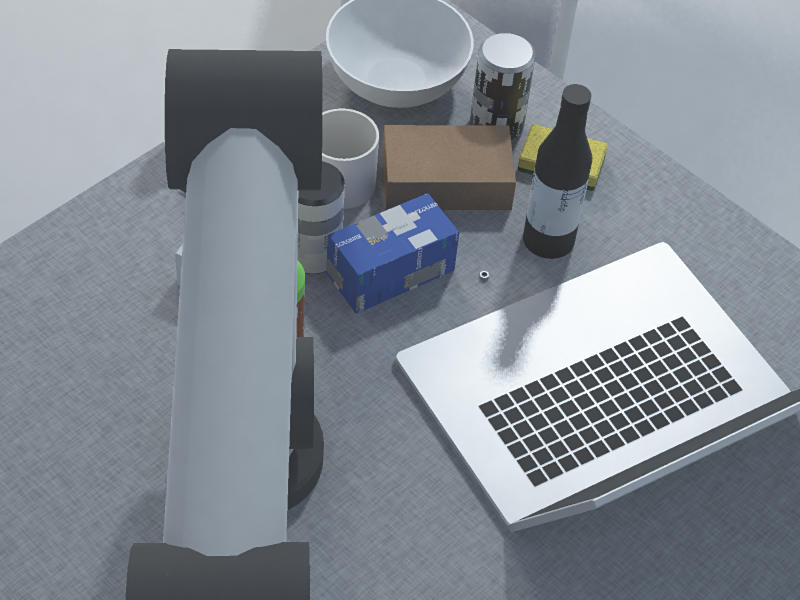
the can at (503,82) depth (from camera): 6.3 feet
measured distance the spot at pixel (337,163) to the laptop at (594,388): 1.3 feet
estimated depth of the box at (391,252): 5.9 feet
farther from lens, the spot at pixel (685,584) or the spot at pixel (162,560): The spot at pixel (685,584)
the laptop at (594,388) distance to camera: 5.8 feet
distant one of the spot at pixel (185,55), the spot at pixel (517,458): The spot at pixel (517,458)
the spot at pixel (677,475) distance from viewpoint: 5.6 feet
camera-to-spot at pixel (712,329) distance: 6.0 feet
